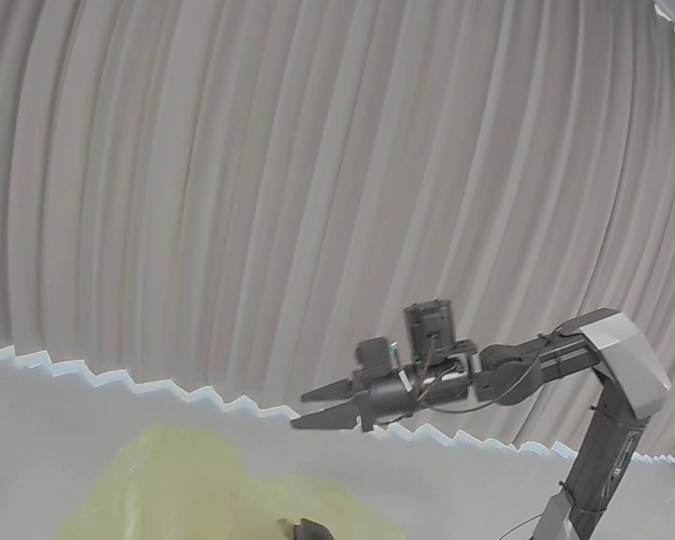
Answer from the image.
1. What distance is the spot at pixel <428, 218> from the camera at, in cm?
137.1 centimeters.
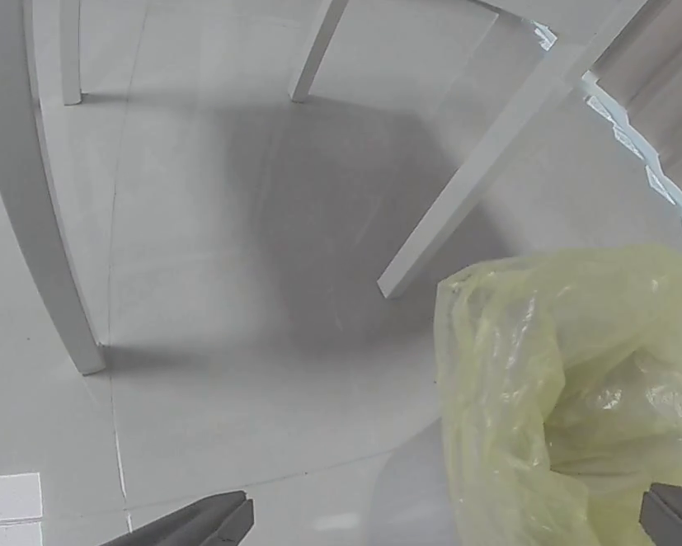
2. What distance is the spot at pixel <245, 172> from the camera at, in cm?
56.3 centimeters.
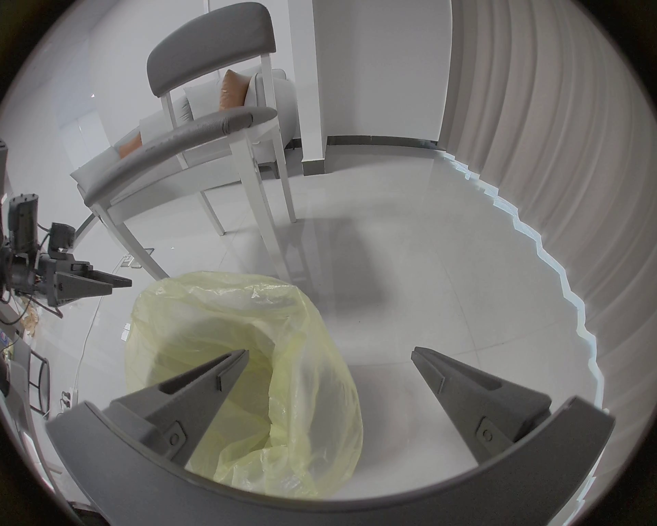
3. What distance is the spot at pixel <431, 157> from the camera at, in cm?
131.1 centimeters.
